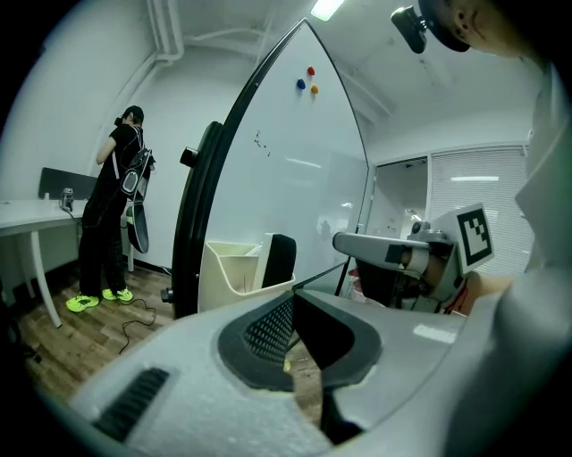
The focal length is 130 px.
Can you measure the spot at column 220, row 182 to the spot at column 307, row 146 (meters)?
About 0.249 m.
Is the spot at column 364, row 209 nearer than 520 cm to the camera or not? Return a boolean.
true
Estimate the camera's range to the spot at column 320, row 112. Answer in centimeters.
Looks like 33.3 cm.
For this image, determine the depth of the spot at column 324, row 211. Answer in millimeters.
Close to 492 mm.
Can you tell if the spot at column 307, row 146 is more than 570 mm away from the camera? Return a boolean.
false
